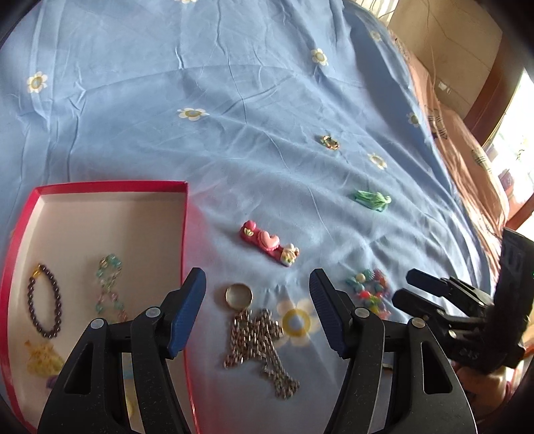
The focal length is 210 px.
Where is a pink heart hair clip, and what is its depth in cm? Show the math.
Location: (266, 241)
Edges: (242, 226), (295, 259)
Apparent size = sqrt((295 - 242)^2 + (259 - 226)^2) = 62 px
Actual size ≈ 5.9 cm
Depth = focal length * actual size / apparent size = 210 * 5.9 / 62 = 20.0 cm
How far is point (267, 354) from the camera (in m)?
0.140
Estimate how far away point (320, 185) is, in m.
0.241
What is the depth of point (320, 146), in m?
0.306
